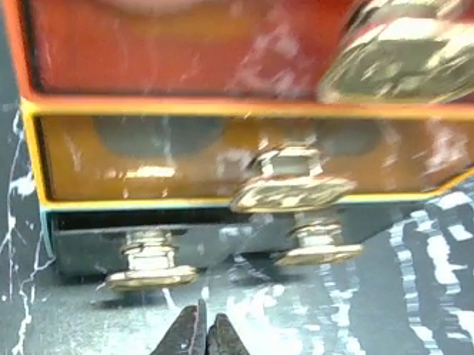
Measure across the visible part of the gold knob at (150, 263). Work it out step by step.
Physical span: about 2.5 cm
Opposite edges: (148, 232), (152, 289)
Span in pixels = sqrt((152 - 148)^2 + (289 - 232)^2) = 57 px
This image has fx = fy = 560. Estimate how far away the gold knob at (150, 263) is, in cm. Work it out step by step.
Distance = focal length * physical span / span in pixels = 560 * 2.5 / 57 = 24.6 cm
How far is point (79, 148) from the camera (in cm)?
15.6
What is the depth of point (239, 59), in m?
0.123
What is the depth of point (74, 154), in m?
0.158
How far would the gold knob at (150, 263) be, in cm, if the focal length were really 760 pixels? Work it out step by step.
Distance = focal length * physical span / span in pixels = 760 * 2.5 / 57 = 33.3 cm
